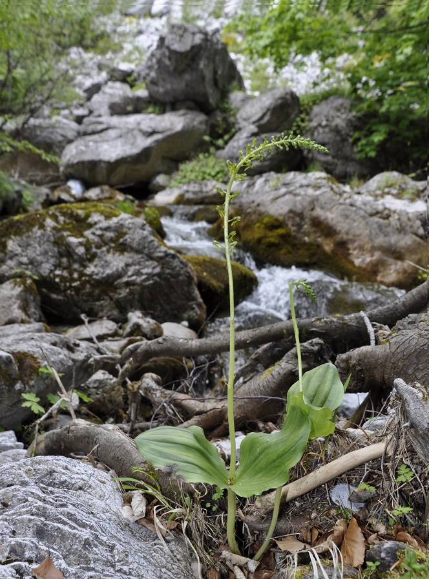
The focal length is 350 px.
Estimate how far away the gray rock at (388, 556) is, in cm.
101.3
